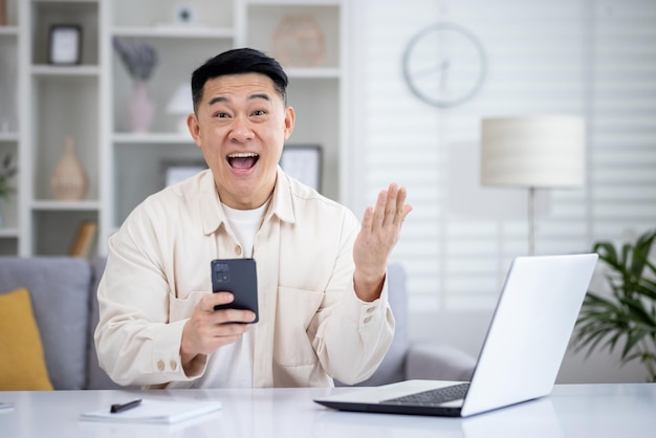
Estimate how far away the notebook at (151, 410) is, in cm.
127.1
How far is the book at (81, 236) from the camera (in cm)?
388.1
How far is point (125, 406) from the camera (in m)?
1.29
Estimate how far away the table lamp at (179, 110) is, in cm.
389.8
